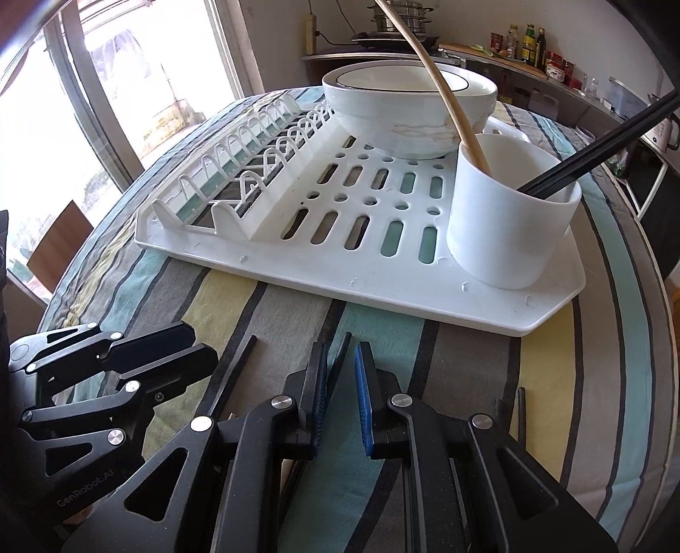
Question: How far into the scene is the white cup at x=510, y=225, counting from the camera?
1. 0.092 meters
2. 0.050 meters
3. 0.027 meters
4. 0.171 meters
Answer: 1

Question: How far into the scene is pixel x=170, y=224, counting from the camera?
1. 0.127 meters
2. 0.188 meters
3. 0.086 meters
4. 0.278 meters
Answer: 2

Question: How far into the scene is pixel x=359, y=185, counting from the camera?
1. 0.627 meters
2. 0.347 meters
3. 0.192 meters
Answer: 3

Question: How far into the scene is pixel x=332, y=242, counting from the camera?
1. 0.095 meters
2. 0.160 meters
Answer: 2

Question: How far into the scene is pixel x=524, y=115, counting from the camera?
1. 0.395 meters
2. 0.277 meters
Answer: 2

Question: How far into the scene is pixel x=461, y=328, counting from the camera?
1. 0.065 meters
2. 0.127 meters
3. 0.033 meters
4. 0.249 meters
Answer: 2

